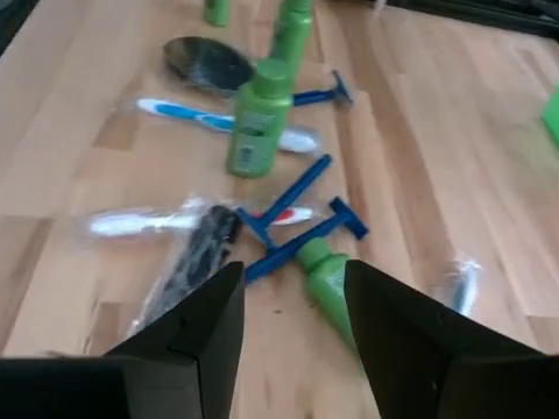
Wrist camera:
(1) is point (122, 233) closer than 550 mm to the camera
Yes or no?
Solution: Yes.
(2) Estimate the true distance between point (122, 233) and point (263, 402).
Solution: 143 mm.
(3) Depth ordering question: point (427, 198) in front of point (263, 402) relative to the camera? Yes or no?
Solution: No.
(4) Distance from camera to point (87, 144): does it exceed 160 mm? Yes or no?
Solution: Yes.
(5) what is distance of point (444, 240) to the camera
Solution: 323 mm.
(6) Need depth of point (19, 128) from the camera.
Solution: 289 mm.
